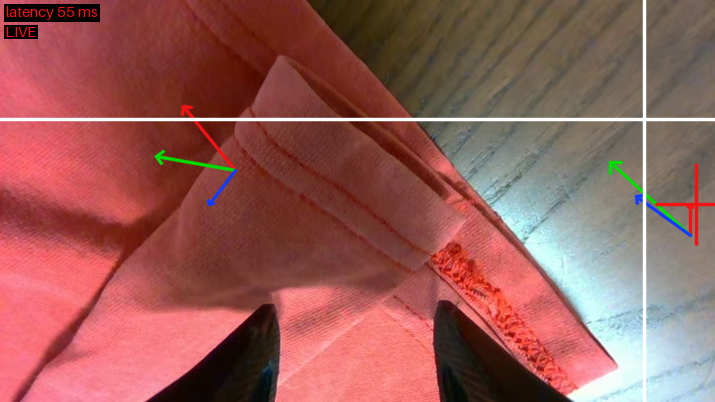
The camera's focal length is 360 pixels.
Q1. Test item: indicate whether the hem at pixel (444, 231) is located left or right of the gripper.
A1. right

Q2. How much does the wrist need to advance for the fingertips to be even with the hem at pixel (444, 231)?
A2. approx. 0.6 cm

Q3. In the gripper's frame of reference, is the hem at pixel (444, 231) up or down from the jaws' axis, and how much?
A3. up 2.7 cm

